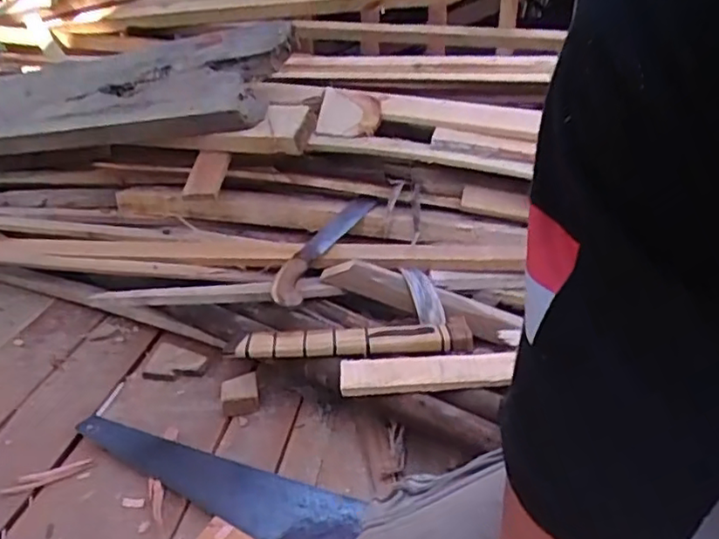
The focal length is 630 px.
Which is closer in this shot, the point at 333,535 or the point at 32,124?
the point at 333,535

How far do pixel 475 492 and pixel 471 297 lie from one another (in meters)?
0.600

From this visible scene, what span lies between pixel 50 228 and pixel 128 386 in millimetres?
421

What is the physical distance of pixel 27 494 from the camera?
0.771 meters

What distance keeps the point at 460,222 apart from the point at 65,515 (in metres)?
0.742

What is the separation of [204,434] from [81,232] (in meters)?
0.547

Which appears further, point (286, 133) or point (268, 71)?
point (268, 71)

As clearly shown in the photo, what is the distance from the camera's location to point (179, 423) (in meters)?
0.878

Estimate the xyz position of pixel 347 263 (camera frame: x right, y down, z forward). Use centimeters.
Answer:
(-1.8, -0.9, 99.0)

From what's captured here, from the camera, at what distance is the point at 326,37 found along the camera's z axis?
5.338 feet

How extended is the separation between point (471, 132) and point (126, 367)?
0.713m

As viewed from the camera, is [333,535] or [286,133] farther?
[286,133]

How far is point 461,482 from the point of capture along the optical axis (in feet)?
1.342

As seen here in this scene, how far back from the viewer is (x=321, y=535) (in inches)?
27.28

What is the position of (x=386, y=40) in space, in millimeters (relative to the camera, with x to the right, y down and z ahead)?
(69, -572, 1575)

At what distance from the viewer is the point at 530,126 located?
121.0 cm

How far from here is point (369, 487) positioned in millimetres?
766

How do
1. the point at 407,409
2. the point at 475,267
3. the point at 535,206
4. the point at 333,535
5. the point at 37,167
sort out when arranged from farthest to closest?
the point at 37,167 → the point at 475,267 → the point at 407,409 → the point at 333,535 → the point at 535,206

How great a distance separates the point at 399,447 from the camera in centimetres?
80.9

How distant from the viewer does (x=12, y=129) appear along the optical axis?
1.291 m

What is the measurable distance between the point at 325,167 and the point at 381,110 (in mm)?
151

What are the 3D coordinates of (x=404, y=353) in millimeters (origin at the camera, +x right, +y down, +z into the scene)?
(60, 112, 839)

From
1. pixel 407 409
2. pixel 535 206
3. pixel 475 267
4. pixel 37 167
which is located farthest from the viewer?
pixel 37 167
